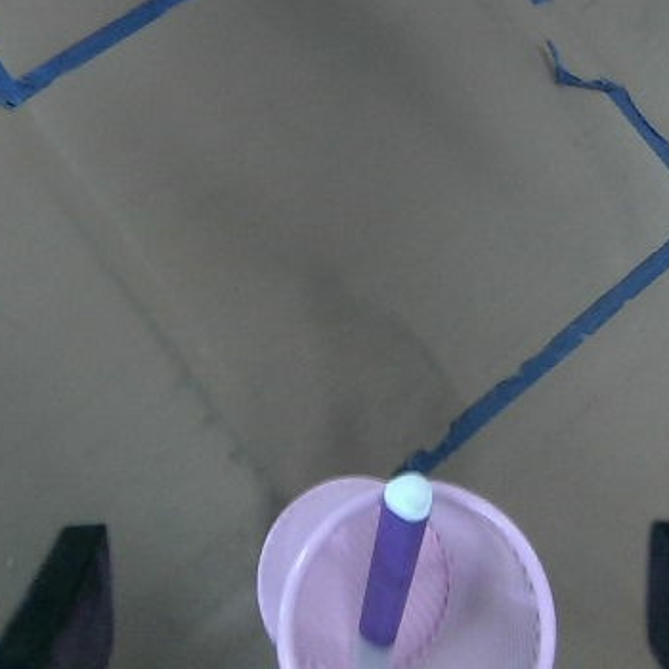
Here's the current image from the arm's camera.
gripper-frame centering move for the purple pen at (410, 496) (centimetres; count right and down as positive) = (2, 4)
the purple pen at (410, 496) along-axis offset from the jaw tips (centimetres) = 11
